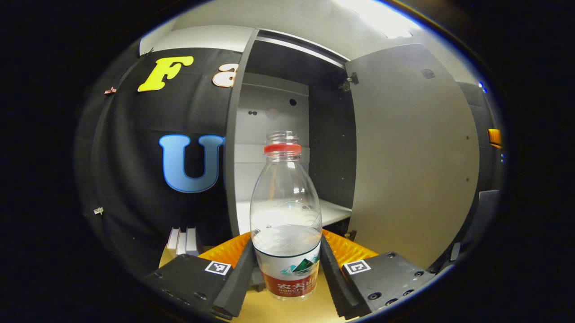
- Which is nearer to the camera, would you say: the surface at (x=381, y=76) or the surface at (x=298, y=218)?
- Comparing the surface at (x=381, y=76) with the surface at (x=298, y=218), the nearer to the camera is the surface at (x=298, y=218).
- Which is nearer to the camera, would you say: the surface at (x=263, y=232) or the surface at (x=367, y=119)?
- Comparing the surface at (x=263, y=232) with the surface at (x=367, y=119), the nearer to the camera is the surface at (x=263, y=232).
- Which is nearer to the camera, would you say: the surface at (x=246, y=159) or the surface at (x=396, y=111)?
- Comparing the surface at (x=246, y=159) with the surface at (x=396, y=111), the nearer to the camera is the surface at (x=396, y=111).
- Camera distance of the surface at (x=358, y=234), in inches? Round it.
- The distance from the camera to the surface at (x=358, y=234) is 15in.
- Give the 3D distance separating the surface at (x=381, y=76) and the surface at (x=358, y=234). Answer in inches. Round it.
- Between the surface at (x=381, y=76) and the surface at (x=358, y=234), the distance is 22in.
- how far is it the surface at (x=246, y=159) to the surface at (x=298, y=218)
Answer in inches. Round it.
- The surface at (x=246, y=159) and the surface at (x=298, y=218) sit about 19in from each other.
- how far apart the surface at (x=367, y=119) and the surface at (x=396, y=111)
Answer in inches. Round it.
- The Euclidean distance from the surface at (x=367, y=119) to the surface at (x=396, y=111) measures 4in.
